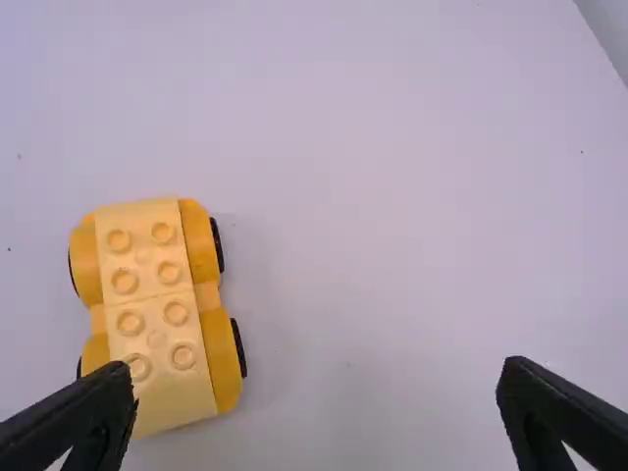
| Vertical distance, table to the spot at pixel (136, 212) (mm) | 38 |
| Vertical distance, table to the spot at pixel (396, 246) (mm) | 0 |
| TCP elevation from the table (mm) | 91 |
